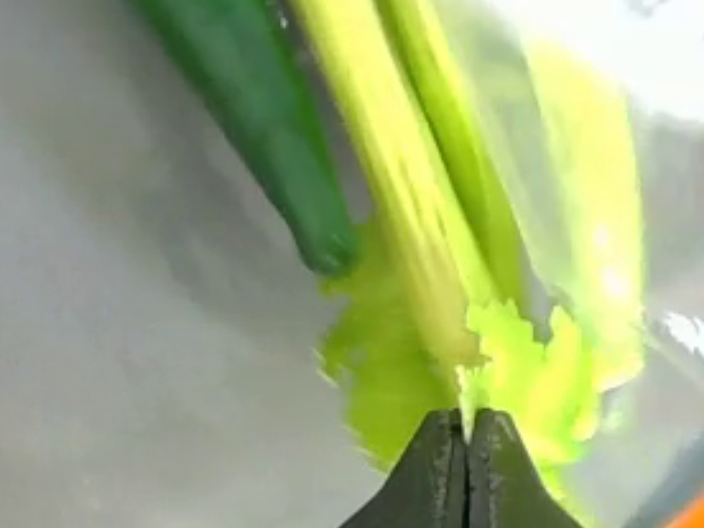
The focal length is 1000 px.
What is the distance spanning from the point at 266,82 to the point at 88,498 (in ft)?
0.323

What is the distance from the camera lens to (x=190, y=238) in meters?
0.219

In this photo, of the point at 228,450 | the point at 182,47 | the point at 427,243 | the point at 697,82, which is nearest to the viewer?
the point at 427,243

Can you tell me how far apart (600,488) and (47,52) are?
0.186m

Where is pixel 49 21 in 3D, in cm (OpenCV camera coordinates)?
(-5.7, -4.6, 20.0)

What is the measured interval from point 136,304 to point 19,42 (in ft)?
0.187

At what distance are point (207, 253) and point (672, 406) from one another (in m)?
0.147

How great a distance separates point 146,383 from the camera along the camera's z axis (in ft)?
0.729

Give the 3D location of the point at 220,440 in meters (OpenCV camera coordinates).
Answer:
(-0.030, 0.040, 0.232)

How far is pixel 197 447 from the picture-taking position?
230mm

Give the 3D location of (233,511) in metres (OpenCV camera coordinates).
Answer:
(-0.028, 0.058, 0.237)

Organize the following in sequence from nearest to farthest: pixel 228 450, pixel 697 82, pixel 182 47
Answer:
pixel 182 47
pixel 228 450
pixel 697 82

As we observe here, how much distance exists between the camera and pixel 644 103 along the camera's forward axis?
0.844 ft

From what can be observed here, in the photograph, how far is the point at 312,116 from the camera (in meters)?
0.207

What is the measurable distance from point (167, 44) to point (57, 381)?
0.241 feet

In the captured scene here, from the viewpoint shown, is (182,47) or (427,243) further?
(182,47)

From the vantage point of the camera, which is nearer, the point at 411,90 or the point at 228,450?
the point at 411,90

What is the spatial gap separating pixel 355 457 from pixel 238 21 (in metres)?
0.109

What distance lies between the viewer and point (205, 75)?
0.200 metres

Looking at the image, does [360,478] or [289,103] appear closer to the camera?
[289,103]

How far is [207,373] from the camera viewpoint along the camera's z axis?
0.746ft

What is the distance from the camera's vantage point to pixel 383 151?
0.182 m

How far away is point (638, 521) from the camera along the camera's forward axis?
0.290 metres
